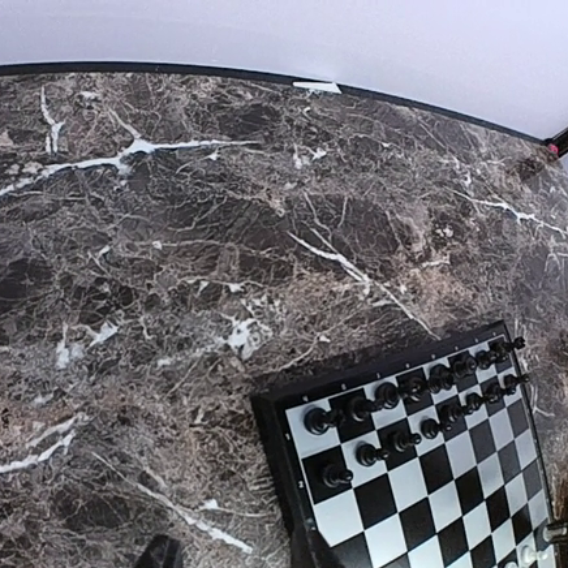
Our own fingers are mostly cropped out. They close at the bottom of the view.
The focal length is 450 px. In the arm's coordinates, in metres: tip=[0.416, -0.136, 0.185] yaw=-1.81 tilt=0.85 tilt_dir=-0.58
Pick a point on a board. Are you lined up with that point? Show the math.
Board: at (430, 520)
Going straight down, the gripper lands at: (131, 505)
Offset right in the picture ~ 0.214 m
Offset up in the picture ~ -0.024 m
Picture right, in the arm's axes = (cos(yaw), sin(yaw)) = (cos(-1.81), sin(-1.81)) = (-0.237, -0.972)
Picture up, in the arm's axes = (-sin(yaw), cos(yaw)) = (0.972, -0.237)
Move = offset right * picture right + offset up * picture up = 0.214 * (-0.237, -0.972) + (-0.024) * (0.972, -0.237) = (-0.074, -0.202) m
New position = tip + move = (0.416, -0.136) + (-0.074, -0.202) = (0.342, -0.338) m
Length of the move = sqrt((-0.074)**2 + (-0.202)**2) = 0.215 m
Lined up (within 0.02 m)? 0.215 >= 0.02, so no
